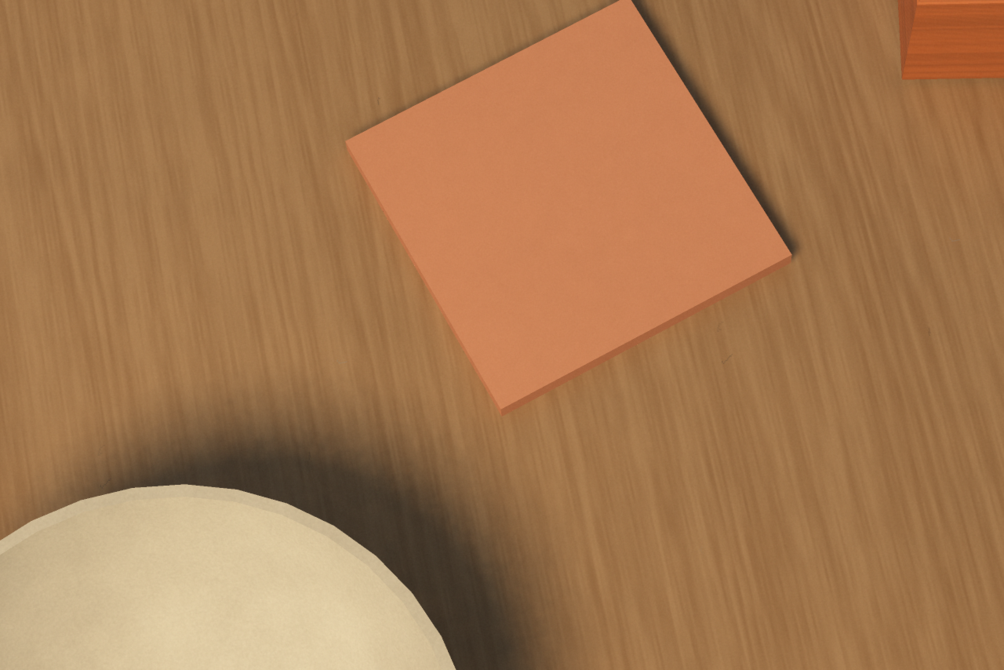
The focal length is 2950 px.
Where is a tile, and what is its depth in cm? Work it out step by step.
Pixel: (567, 205)
Edges: (423, 279), (710, 126)
Size in pixels = √((710 - 423)² + (279 - 126)²) = 325 px
Physical size ≈ 8.4 cm
Depth = focal length × physical size / size in pixels = 2950 × 8.4 / 325 = 76.2 cm
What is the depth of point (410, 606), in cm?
67.9
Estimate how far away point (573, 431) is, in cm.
73.7
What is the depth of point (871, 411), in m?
0.736
